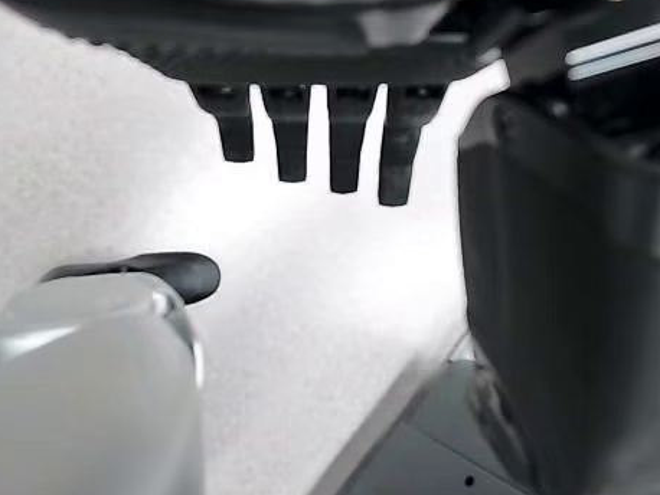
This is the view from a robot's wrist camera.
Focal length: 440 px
the point at (150, 367) observed depth - 0.157 meters
closer to viewer the point at (61, 327) vs the point at (467, 75) - The point at (467, 75)
the point at (61, 327) → the point at (605, 477) length - 0.171 meters
the point at (605, 477) camera depth - 0.069 meters
